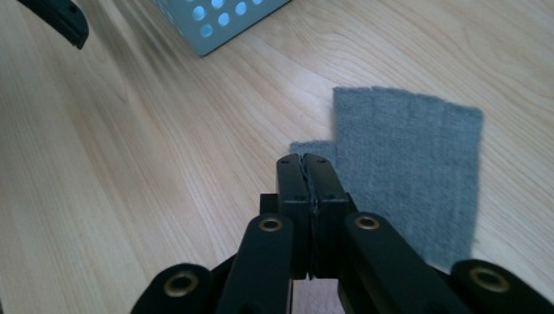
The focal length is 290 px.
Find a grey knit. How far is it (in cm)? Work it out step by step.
Pixel: (417, 170)
Edges: (333, 93), (479, 206)
Size in pixels = √((479 − 333)² + (206 − 93)²) = 185 px
Physical size ≈ 10.8 cm
Depth = focal length × physical size / size in pixels = 290 × 10.8 / 185 = 16.9 cm
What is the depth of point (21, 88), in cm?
23.2
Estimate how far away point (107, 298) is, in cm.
16.6
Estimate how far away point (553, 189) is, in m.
0.160
